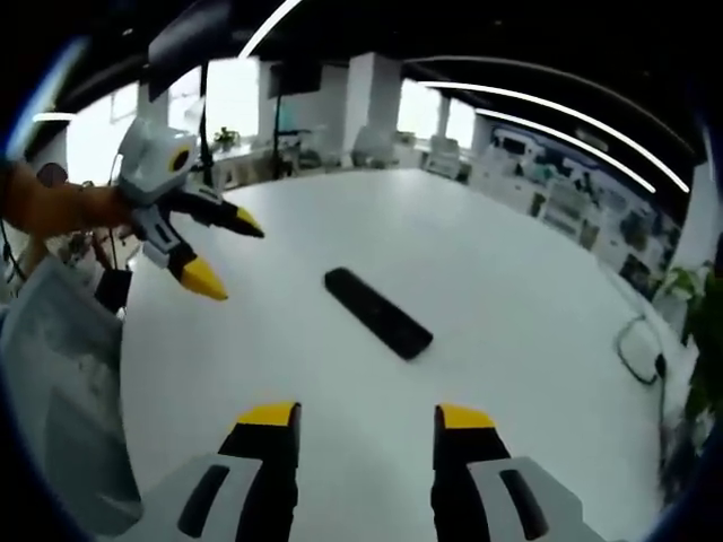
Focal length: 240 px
Which is closer: the surface at (x=392, y=376), the surface at (x=432, y=291)?
the surface at (x=392, y=376)
How far from the camera would you say the surface at (x=327, y=110) is?
2.604 meters
Who's farther from the camera here, the surface at (x=319, y=229) or the surface at (x=364, y=153)?
the surface at (x=364, y=153)
Estimate depth: the surface at (x=355, y=381).
0.200 meters
